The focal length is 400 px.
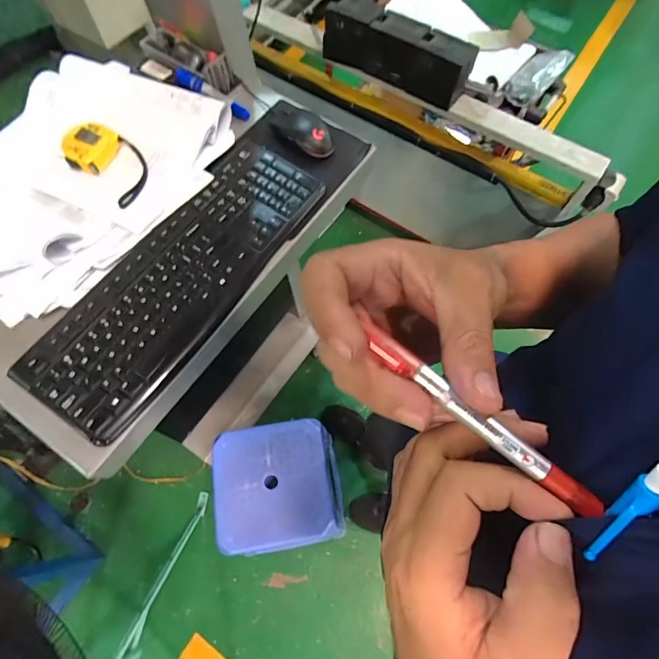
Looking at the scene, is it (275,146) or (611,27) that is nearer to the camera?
(275,146)

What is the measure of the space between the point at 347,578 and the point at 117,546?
77.2 cm

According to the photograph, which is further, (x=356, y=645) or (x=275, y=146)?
(x=356, y=645)

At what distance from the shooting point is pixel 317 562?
1.313 m

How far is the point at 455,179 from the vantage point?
4.416 feet

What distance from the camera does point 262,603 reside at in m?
1.270

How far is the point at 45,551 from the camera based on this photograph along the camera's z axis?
4.540 feet

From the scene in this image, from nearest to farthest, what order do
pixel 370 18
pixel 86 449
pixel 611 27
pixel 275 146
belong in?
pixel 86 449
pixel 275 146
pixel 370 18
pixel 611 27

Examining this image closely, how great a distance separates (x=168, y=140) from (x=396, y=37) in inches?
30.44

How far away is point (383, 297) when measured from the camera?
200mm

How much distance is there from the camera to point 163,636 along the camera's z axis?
1226mm

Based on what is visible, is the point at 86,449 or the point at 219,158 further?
the point at 219,158

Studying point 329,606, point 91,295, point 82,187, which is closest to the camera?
point 91,295

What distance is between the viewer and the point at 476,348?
176mm

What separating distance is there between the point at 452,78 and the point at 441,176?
1.222 feet

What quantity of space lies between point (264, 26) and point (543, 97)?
2.977 ft

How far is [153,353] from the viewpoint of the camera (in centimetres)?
47.6

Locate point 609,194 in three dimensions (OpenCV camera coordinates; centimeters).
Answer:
(73.5, -35.4, 105.4)

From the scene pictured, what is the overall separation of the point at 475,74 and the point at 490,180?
0.350m

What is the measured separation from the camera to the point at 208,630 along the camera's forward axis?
1.239m

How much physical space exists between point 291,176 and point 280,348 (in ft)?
3.177

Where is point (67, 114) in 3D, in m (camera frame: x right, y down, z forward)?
(-0.392, -0.322, 0.602)

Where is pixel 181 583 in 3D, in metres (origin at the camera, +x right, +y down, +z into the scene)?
(-0.466, 0.798, 1.260)
